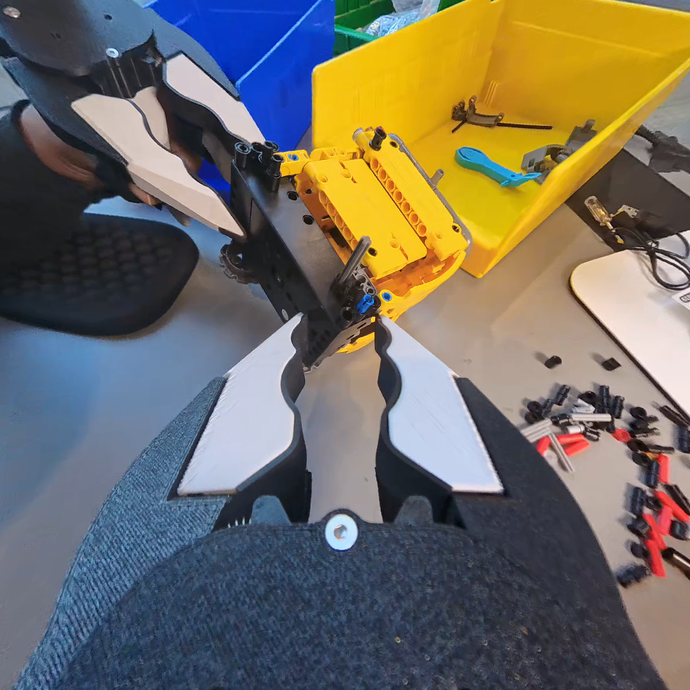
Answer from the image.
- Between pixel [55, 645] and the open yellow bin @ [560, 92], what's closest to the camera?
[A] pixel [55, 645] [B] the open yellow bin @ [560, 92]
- A
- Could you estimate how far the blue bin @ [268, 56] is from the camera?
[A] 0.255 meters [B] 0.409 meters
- A
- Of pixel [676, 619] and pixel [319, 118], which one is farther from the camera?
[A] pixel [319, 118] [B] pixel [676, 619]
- A
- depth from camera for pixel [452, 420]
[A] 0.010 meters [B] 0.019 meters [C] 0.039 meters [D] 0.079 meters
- D
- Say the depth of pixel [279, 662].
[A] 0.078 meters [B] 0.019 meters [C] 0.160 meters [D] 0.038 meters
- D
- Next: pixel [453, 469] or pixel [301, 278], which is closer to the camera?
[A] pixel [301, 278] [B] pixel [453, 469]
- B
